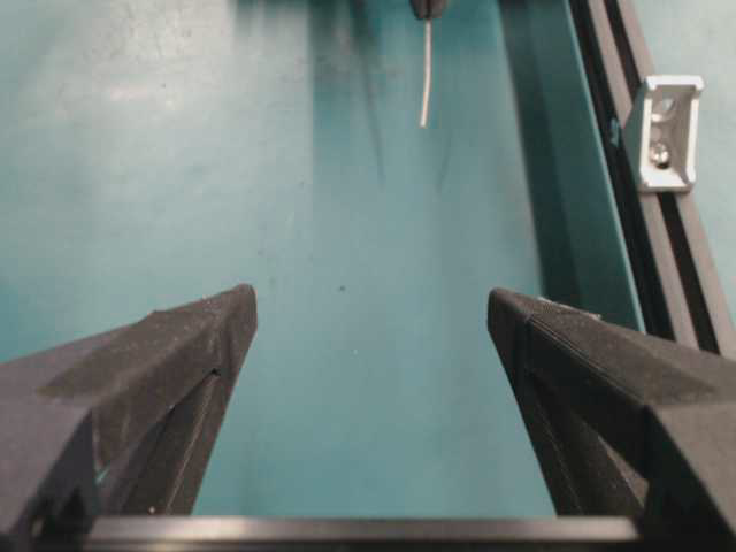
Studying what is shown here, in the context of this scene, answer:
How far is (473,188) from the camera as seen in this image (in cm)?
29.5

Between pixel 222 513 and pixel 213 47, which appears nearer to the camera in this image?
pixel 222 513

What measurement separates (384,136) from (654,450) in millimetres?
236

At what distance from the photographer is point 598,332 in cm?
12.2

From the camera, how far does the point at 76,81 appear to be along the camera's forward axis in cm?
32.5

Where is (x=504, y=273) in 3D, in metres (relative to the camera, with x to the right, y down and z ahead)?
(0.055, 0.001, 0.273)

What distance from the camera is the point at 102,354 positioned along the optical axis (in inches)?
4.54

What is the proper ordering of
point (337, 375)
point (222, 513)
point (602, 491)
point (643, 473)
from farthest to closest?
1. point (337, 375)
2. point (222, 513)
3. point (602, 491)
4. point (643, 473)

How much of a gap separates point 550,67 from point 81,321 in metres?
0.230

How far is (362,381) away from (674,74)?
0.695 feet

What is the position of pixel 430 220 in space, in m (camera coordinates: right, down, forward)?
(0.029, -0.020, 0.286)

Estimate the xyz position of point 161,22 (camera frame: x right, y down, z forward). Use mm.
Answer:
(-92, -119, 348)

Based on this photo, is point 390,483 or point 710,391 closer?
point 710,391

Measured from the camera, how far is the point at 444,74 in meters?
0.332

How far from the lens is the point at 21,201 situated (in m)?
0.288

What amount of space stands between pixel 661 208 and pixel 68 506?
223 mm

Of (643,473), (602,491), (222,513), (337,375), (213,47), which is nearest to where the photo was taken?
(643,473)

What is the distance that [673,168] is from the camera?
252mm

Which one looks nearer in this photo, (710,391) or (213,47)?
(710,391)

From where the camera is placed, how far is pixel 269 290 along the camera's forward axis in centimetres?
26.7

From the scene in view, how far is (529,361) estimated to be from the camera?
138mm
